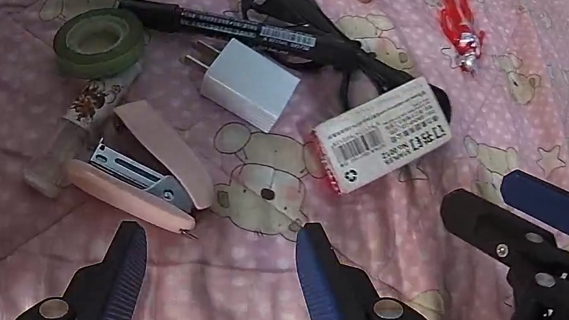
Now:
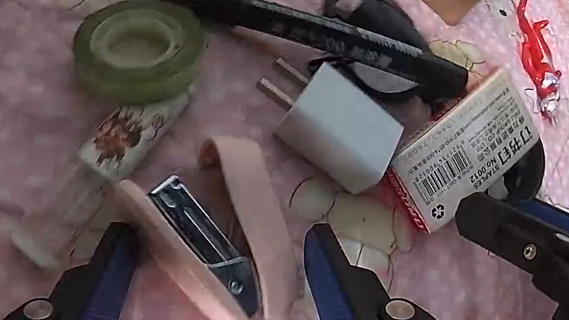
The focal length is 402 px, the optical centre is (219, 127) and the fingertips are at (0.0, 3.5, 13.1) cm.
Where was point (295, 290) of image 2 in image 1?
[217, 201]
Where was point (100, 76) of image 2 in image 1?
[73, 63]
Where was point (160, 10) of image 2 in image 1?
[113, 14]
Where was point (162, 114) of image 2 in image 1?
[118, 84]
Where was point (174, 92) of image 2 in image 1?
[124, 68]
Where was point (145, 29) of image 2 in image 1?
[103, 29]
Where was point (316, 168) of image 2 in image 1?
[234, 115]
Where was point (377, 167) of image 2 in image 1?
[276, 112]
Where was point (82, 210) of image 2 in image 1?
[70, 152]
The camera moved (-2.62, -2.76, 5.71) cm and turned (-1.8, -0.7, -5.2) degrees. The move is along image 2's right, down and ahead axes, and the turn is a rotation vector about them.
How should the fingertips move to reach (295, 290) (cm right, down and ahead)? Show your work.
In image 1: (217, 201)
Lens distortion: too large to triangulate
Depth by eye ≈ 11.7 cm
Right of the camera ≈ 2.4 cm
Down from the camera ≈ 5.1 cm
Offset = (right, down, depth) - fingertips = (2.4, 5.1, 11.7) - (0.0, 3.5, 13.1) = (2.4, 1.6, -1.4) cm
Would the fingertips close on that exact spot? maybe
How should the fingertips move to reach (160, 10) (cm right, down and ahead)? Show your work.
In image 1: (113, 14)
Lens distortion: too large to triangulate
Depth by eye ≈ 15.2 cm
Right of the camera ≈ -2.3 cm
Down from the camera ≈ -4.6 cm
Offset = (right, down, depth) - fingertips = (-2.3, -4.6, 15.2) - (0.0, 3.5, 13.1) = (-2.3, -8.1, 2.1) cm
Would the fingertips close on that exact spot? no
